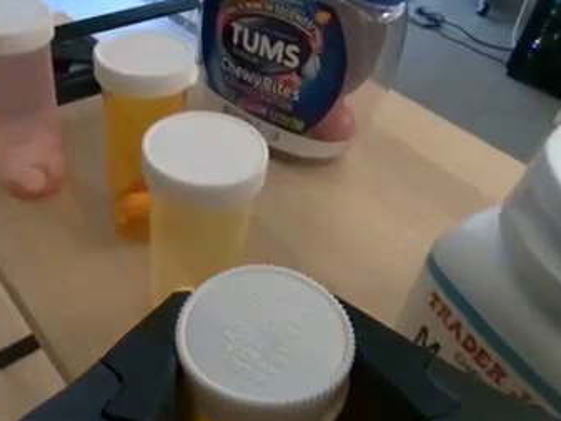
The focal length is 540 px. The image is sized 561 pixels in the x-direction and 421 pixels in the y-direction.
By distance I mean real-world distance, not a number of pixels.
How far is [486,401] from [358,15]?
129mm

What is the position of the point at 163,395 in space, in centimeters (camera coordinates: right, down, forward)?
(-1.5, 2.3, 6.5)

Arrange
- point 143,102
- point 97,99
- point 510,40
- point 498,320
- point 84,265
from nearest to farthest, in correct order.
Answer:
point 498,320, point 143,102, point 84,265, point 97,99, point 510,40

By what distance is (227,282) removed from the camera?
86mm

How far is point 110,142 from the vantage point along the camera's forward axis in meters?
0.149

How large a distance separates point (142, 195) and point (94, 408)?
0.364ft

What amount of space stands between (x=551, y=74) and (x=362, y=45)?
8.497ft

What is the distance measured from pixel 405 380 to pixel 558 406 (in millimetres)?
36

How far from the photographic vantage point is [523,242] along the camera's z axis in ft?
0.291

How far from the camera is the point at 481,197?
0.706 ft

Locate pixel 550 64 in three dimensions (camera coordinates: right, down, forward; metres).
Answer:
(1.120, -0.617, 2.446)

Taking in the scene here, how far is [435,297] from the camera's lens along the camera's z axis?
0.108 m

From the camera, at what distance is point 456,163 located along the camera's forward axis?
0.228 meters

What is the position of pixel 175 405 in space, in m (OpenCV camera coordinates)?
(-0.015, 0.027, 0.074)

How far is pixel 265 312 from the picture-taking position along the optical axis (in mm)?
83

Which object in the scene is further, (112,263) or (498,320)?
(112,263)

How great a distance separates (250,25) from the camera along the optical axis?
0.594ft

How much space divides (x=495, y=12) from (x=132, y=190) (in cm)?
331.6

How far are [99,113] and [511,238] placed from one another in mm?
175

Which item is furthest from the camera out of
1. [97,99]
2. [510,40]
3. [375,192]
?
[510,40]

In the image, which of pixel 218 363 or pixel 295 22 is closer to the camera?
pixel 218 363

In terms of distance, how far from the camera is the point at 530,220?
0.088 meters

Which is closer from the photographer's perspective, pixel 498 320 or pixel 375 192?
pixel 498 320
